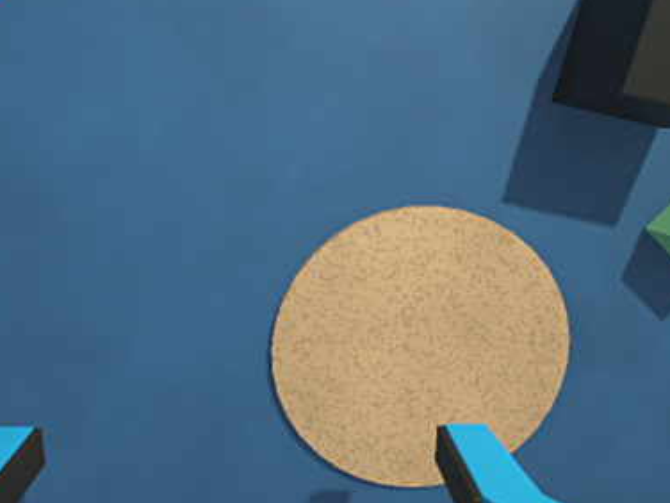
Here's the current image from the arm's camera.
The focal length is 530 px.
### From the camera, how far is the coaster at column 417, row 341? Measure in mm. Just the number.
175

### am i right that the point at column 246, row 416 is further from camera than the cube at column 665, row 40
Yep.

### How far into the scene is the point at column 376, row 362, counting from the camera? Measure in mm. Just the number.
175

### Guess how far the point at column 392, row 259 is from the lens. Measure in mm. Just the number.
167

